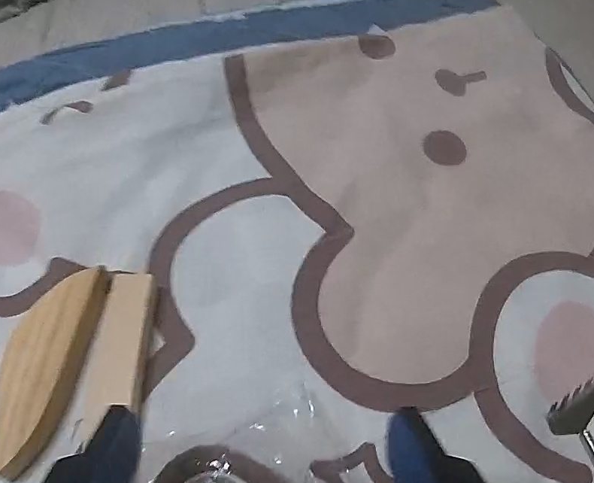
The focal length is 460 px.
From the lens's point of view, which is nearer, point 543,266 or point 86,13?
point 543,266

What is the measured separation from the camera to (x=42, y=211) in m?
0.207

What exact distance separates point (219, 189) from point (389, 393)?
0.124 m

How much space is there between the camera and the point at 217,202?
0.220 meters

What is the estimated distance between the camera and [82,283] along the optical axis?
180 mm

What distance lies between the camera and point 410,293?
0.632ft

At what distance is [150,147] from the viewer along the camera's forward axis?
0.749ft

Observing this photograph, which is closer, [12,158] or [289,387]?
[289,387]

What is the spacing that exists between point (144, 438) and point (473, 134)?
22.5cm

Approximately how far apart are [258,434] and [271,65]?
0.193 metres

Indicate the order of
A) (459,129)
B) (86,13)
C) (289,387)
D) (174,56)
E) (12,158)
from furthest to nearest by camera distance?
(86,13)
(174,56)
(459,129)
(12,158)
(289,387)

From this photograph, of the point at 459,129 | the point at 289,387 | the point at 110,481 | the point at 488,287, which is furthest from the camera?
the point at 459,129

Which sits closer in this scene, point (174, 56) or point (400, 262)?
point (400, 262)

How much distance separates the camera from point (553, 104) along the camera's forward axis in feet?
0.822

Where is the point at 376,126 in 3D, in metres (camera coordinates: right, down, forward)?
(0.043, -0.063, 0.247)

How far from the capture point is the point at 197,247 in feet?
0.675

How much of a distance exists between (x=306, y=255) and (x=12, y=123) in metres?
0.182

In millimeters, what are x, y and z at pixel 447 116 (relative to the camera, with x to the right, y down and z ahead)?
(86, -73, 252)

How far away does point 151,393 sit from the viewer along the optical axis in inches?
6.61

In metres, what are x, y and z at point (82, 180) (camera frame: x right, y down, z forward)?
(-0.106, -0.033, 0.215)

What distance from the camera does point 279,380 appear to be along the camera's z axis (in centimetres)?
17.2

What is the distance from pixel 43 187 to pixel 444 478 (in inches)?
8.58

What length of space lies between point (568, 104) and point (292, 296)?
21.5cm
